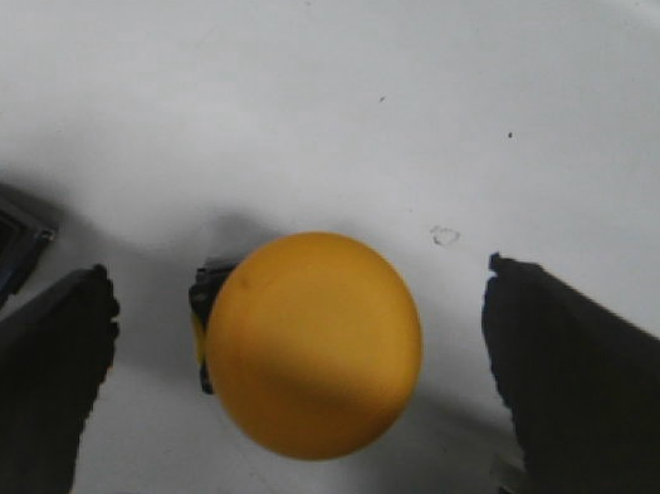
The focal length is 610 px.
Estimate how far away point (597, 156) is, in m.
0.209
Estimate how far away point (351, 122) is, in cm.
19.4
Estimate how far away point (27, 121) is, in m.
0.176
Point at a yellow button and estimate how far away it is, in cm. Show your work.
Location: (313, 337)
Endpoints: (314, 233), (314, 458)
Size in pixels = 458 - 233 = 225 px
Physical size ≈ 3.8 cm
Depth = focal length * physical size / size in pixels = 610 * 3.8 / 225 = 10.3 cm
